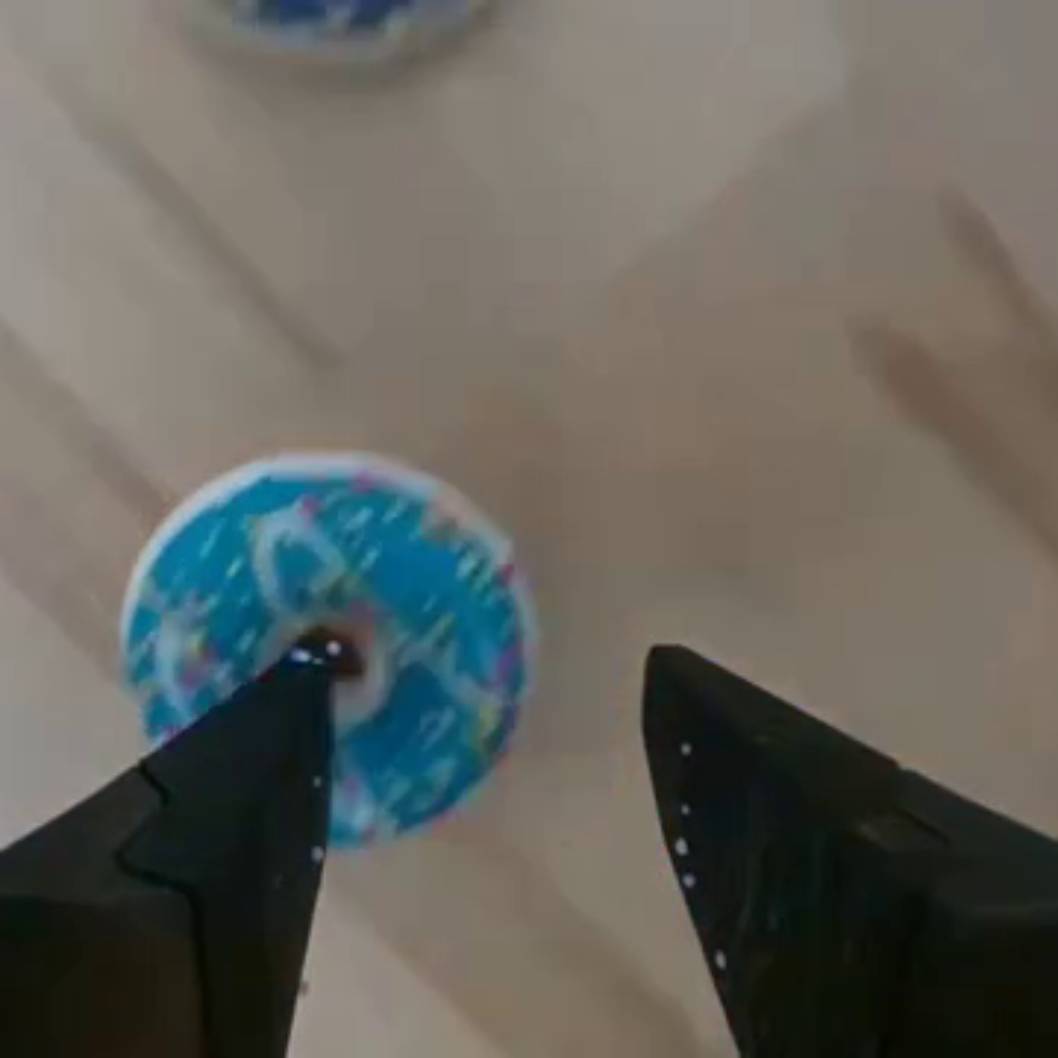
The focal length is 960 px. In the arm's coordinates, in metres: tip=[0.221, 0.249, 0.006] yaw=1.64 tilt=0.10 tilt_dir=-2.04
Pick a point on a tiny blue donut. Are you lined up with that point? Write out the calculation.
Tiny blue donut: at (427, 727)
Spot straight below the gripper: (507, 689)
Offset right in the picture ≈ -0.009 m
Offset up in the picture ≈ -0.003 m
Picture right, in the arm's axes = (cos(yaw), sin(yaw)) = (cos(1.64), sin(1.64)) = (-0.069, 0.998)
Picture up, in the arm's axes = (-sin(yaw), cos(yaw)) = (-0.998, -0.069)
Move = offset right × picture right + offset up × picture up = -0.009 × (-0.069, 0.998) + (-0.003) × (-0.998, -0.069) = (0.004, -0.009) m
Target = tip + move = (0.221, 0.249) + (0.004, -0.009) = (0.225, 0.240) m
Length of the move = √(0.004² + (-0.009)²) = 0.010 m
Lined up (within 0.02 m)? 0.010 < 0.02, so yes
